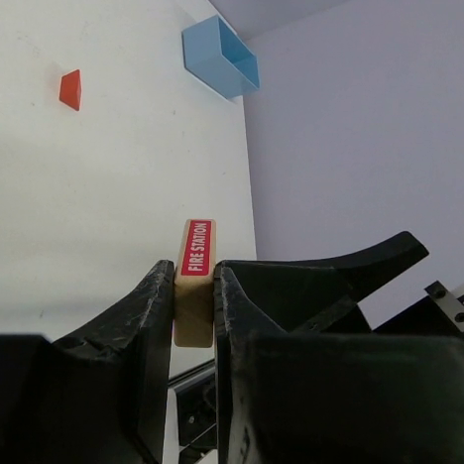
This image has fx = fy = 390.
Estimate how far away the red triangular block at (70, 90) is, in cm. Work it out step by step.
Actual size ≈ 3.7 cm
Edge pixels: (70, 72), (70, 107)
Apparent size = 107 - 72 = 35 px
Depth = focal length * actual size / apparent size = 390 * 3.7 / 35 = 41.2 cm
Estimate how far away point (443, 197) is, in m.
0.719
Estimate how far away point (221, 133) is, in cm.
76.6
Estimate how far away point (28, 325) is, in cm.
35.8
